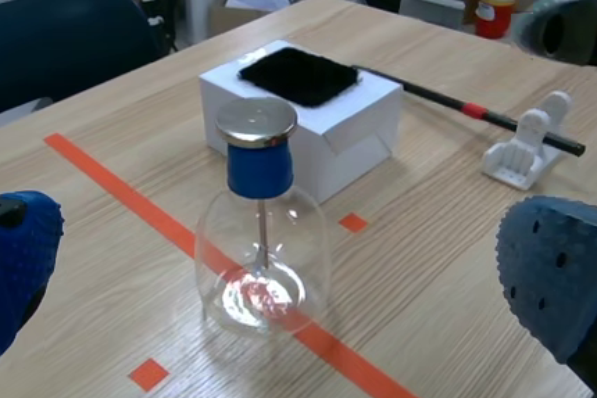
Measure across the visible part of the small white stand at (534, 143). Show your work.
Physical size ≈ 9.4 cm
Endpoints: (500, 180), (571, 104)
Apparent size = √((571 - 500)² + (180 - 104)²) = 104 px
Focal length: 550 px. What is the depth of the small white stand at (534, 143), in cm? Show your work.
Depth = focal length · physical size / apparent size = 550 · 9.4 / 104 = 49.7 cm
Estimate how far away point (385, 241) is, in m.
0.450
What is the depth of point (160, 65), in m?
0.726
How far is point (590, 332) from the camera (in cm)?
8.7
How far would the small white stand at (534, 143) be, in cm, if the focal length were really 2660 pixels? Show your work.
Depth = focal length · physical size / apparent size = 2660 · 9.4 / 104 = 240.4 cm
